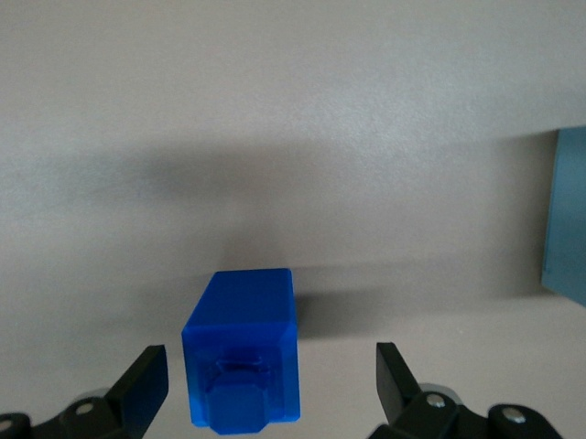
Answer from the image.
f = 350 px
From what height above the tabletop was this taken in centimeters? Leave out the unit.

19.6

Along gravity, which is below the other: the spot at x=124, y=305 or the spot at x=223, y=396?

spot at x=124, y=305

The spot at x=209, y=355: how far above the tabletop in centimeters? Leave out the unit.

7.0

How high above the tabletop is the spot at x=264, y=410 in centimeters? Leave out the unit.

8.1

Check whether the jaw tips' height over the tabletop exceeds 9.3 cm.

no

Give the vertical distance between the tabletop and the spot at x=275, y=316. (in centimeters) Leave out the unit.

6.2

